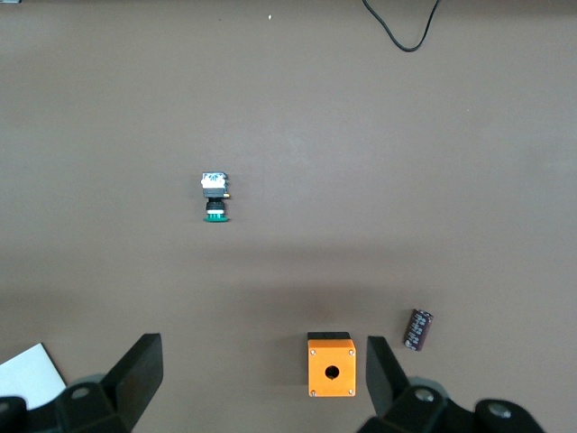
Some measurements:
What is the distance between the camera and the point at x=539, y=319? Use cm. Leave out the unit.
58.6
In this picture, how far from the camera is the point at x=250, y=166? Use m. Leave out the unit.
0.570
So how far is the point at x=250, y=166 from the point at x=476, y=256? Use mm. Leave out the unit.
404
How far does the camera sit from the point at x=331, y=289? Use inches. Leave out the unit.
23.0
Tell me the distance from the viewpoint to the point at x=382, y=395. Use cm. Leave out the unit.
12.3
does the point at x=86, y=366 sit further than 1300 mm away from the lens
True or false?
False.
